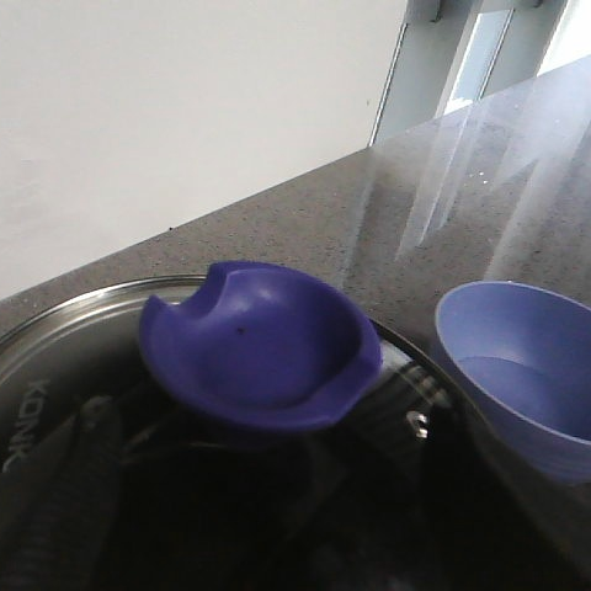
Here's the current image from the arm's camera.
Q1. For the purple-blue knob, what's the left/right correction for the gripper? In cm, please.
A1. It comes to 0.4 centimeters left.

Q2. How far ahead of the fingertips, in the direction they point, is the purple-blue knob? In cm, please.
A2. 4.3 centimeters forward.

